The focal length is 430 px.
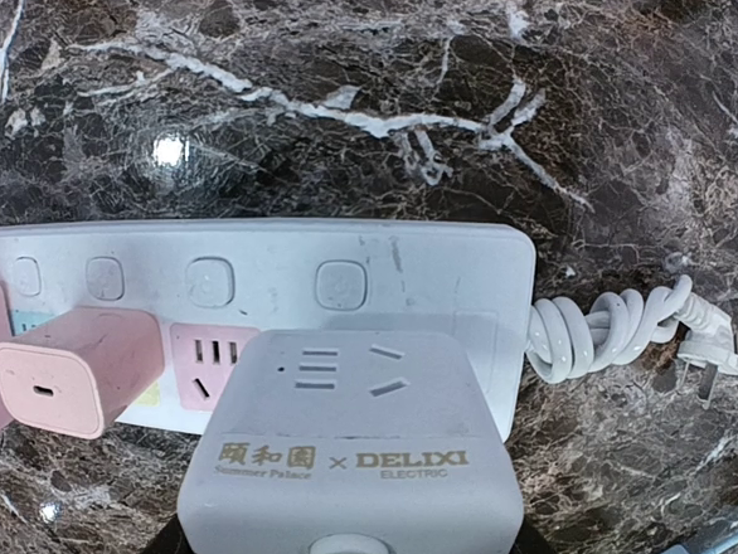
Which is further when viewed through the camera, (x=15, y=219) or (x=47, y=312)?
(x=15, y=219)

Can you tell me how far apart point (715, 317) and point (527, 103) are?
118 millimetres

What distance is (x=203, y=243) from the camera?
12.9 cm

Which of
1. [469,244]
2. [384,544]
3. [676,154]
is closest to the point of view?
[384,544]

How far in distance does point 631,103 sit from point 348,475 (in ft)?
0.561

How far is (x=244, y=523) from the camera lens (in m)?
0.057

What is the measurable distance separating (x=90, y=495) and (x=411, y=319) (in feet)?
0.702

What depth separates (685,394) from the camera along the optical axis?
17.0cm

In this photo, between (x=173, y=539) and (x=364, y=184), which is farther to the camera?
(x=364, y=184)

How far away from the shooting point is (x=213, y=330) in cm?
13.4

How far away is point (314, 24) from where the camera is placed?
0.141 m

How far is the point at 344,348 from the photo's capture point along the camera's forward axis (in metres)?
0.103

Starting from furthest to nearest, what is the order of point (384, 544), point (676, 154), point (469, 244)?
point (676, 154), point (469, 244), point (384, 544)

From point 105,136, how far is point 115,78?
0.025 metres

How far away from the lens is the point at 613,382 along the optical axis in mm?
169

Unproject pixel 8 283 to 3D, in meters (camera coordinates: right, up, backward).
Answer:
(-0.145, -0.002, -0.132)

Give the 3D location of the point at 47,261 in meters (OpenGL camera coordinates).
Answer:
(-0.120, 0.007, -0.130)

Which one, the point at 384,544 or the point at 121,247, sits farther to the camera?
the point at 121,247

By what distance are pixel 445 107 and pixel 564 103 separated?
0.048 m

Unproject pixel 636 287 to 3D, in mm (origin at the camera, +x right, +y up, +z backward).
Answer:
(114, -4, -160)

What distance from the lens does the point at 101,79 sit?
145mm

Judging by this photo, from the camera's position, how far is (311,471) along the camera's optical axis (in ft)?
0.199

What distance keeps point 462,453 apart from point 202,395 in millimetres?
105
